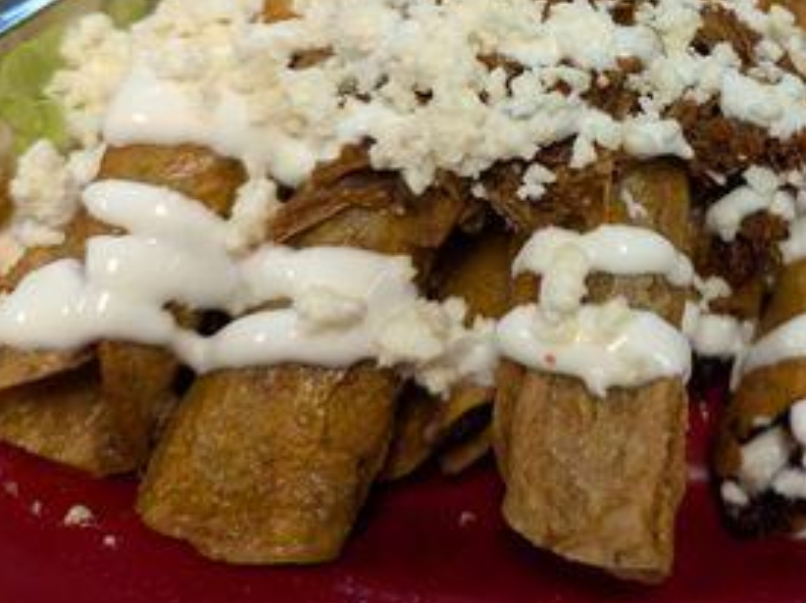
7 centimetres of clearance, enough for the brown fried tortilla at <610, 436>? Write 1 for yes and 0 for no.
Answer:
1
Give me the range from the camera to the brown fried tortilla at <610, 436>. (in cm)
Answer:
29.2
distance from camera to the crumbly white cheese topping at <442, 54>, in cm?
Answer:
30.3
